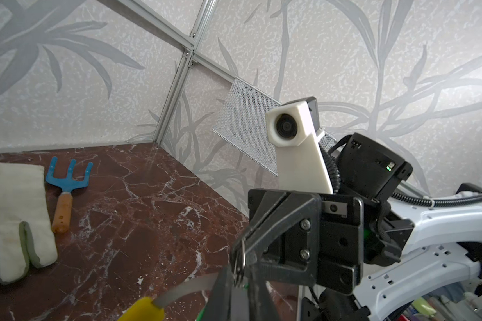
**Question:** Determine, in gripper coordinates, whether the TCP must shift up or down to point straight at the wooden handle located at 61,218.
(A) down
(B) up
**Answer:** A

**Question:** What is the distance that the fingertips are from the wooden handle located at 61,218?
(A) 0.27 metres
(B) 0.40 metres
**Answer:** B

